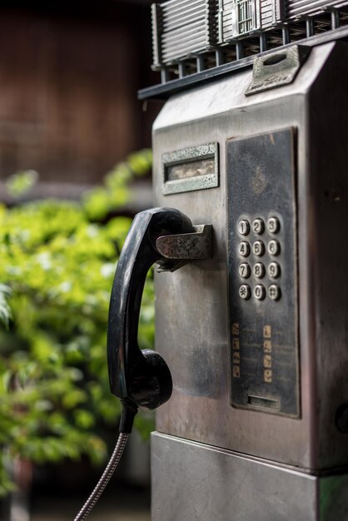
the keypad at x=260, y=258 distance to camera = 1.17 meters
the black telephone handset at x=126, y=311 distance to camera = 1.24 meters
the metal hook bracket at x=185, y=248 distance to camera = 1.23 meters
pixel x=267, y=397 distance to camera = 1.16 meters
